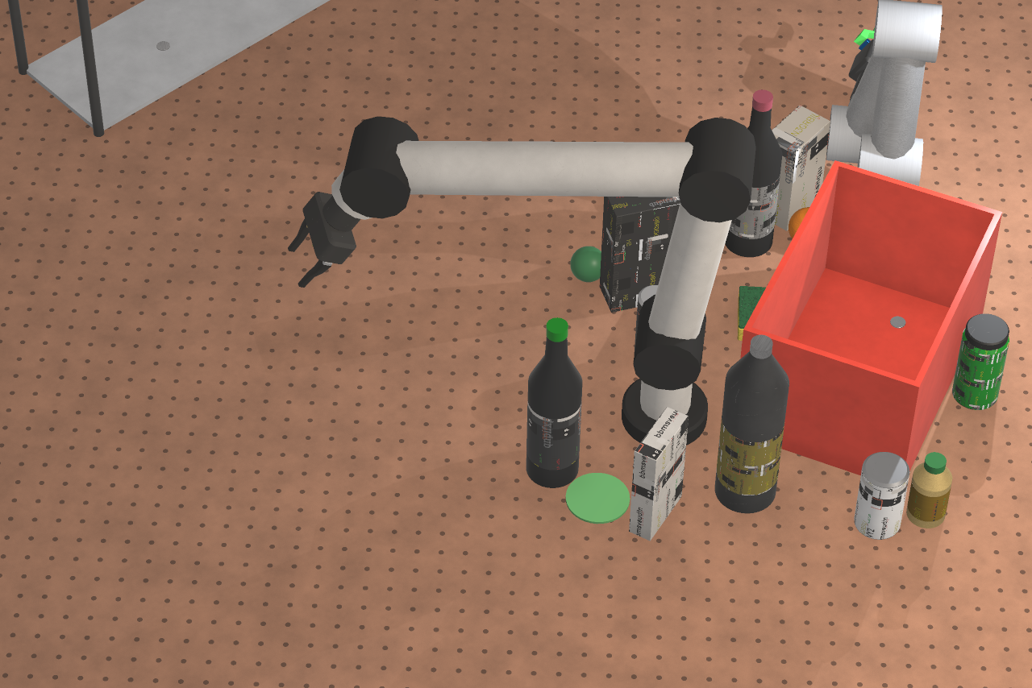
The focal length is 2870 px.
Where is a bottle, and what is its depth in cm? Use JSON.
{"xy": [554, 412], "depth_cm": 400.1}
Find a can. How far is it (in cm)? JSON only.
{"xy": [881, 495], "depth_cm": 398.9}
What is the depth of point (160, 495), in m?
4.10
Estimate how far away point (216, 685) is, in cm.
387.7
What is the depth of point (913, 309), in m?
4.37
